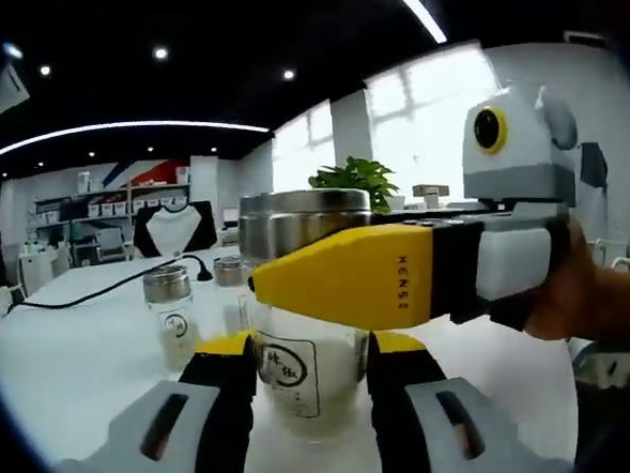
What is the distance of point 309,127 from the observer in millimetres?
3448

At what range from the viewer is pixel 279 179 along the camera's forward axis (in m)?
4.224

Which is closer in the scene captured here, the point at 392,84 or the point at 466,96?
the point at 466,96

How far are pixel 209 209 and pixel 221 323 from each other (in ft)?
3.155

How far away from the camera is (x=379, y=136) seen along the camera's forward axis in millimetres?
2528

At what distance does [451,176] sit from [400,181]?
2.066 feet

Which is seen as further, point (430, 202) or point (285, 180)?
point (285, 180)

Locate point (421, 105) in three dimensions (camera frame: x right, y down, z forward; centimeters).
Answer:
(121.3, -147.3, 201.3)

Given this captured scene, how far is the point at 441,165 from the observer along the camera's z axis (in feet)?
6.589

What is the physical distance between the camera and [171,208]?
1.024 metres

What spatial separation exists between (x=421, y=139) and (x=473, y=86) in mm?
915

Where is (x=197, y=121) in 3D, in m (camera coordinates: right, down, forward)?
(-1.910, -1.865, 2.942)

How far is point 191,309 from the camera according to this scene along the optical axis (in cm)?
16.4

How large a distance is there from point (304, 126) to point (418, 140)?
2.104m

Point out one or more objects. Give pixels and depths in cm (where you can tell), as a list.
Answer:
- black cable [124,283]
- plant [359,179]: 86.2 cm
- white desk [71,375]
- seasoning bottle [304,375]: 7.7 cm

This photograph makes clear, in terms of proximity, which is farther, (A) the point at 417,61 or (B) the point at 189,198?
(B) the point at 189,198

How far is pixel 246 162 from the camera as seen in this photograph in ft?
16.952

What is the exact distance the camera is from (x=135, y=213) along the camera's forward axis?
3.463 m
